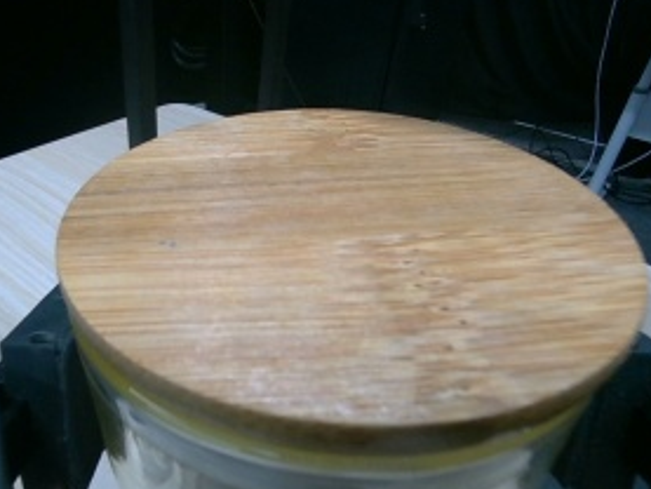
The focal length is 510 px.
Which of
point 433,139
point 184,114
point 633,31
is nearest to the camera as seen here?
point 433,139

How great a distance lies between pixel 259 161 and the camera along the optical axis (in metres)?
0.085

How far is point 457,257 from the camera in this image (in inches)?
2.72

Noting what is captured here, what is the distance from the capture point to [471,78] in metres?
2.171

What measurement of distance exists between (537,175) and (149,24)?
17.1 cm

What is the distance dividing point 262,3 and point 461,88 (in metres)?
1.033

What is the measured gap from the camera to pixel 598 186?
187.5cm

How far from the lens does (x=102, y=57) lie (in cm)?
130.4

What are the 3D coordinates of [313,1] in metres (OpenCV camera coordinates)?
(-0.040, -0.725, 1.532)

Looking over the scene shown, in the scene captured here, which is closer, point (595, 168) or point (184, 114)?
point (184, 114)

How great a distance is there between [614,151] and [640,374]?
1940 millimetres

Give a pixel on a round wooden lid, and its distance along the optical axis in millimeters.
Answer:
(351, 259), 67 millimeters

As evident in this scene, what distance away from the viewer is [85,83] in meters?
1.281

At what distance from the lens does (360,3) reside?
1513 millimetres

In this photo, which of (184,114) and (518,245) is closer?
(518,245)

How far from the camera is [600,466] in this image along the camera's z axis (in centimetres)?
8.2

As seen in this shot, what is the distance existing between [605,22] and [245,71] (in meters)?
1.187

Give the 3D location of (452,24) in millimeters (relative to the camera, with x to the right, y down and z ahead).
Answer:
(442, -781, 1890)
